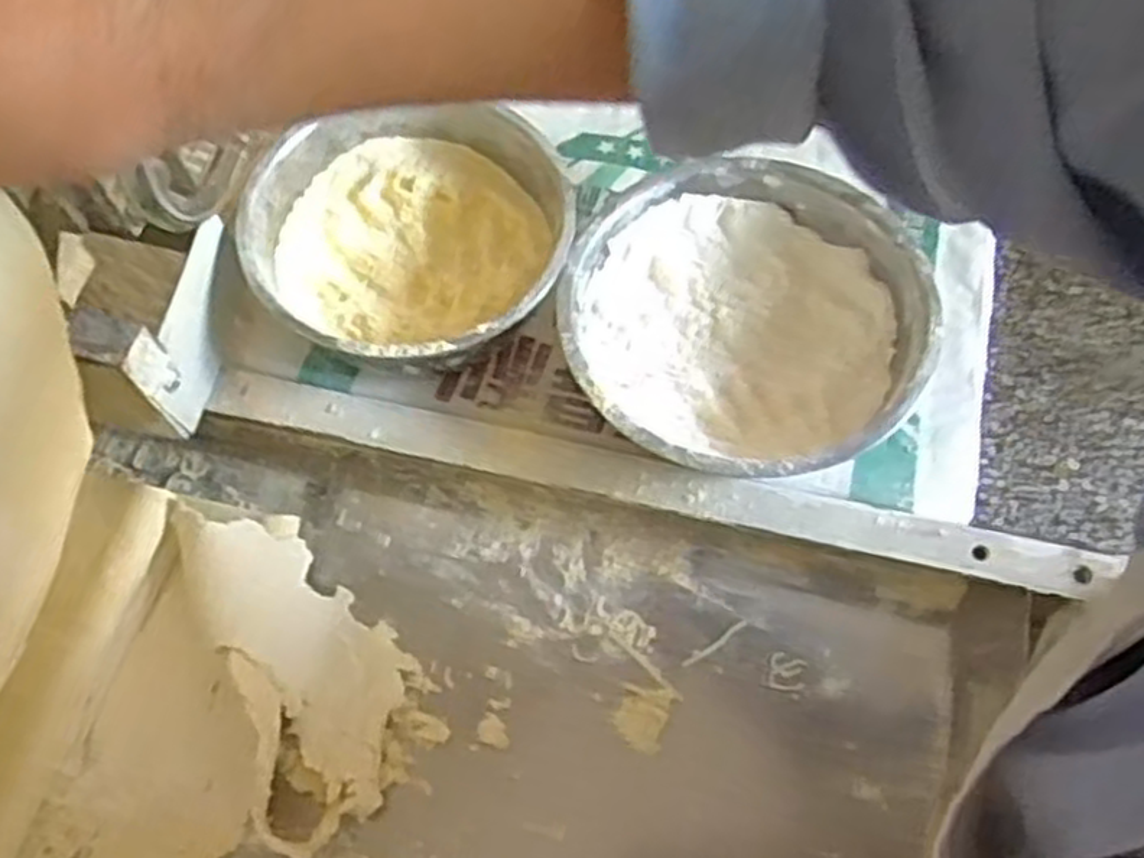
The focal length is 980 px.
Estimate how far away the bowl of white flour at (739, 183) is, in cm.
66.4
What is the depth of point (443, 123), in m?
0.655
